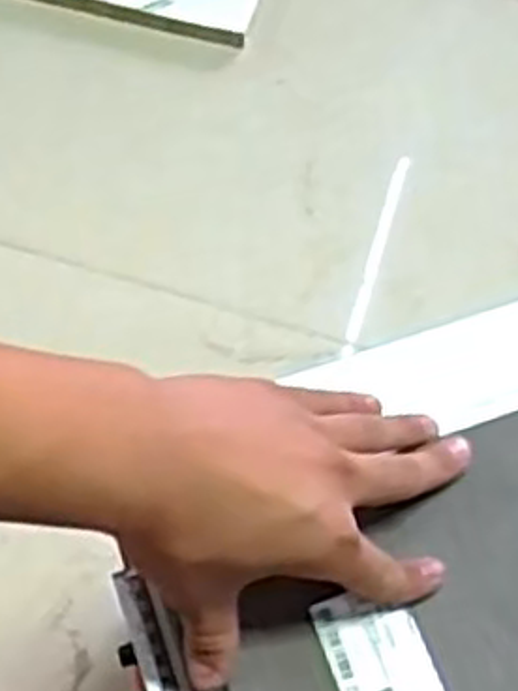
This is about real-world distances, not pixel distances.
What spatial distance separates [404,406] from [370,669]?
4.77 inches

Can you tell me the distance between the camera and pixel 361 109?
99.9 cm

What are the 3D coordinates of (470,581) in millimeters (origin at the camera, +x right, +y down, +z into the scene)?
(91, 101, 520)

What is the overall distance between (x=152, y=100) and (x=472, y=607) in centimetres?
61.8

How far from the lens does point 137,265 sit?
949 mm

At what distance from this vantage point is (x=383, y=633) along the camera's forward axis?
0.512 meters

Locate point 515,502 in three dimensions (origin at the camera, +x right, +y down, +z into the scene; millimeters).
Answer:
(114, 70, 535)

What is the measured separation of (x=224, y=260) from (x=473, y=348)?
1.300 feet

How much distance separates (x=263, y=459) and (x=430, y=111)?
617 mm

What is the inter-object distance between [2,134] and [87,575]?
37.9 centimetres

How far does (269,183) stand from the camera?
0.968 m

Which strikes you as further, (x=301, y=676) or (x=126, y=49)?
(x=126, y=49)

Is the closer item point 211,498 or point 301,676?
point 211,498

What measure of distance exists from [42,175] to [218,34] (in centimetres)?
20.1

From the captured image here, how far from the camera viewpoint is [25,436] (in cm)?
37.3

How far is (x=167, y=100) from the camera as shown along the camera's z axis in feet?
3.320

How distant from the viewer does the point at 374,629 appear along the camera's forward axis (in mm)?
512

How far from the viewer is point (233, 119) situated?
1.001m

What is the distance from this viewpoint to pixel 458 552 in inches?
20.67

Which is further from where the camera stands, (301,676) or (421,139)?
(421,139)

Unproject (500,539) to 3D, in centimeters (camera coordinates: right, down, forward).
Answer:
(10.6, 8.5, 52.8)

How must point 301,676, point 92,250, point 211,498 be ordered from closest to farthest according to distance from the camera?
point 211,498, point 301,676, point 92,250

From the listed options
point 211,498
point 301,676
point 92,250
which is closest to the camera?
point 211,498
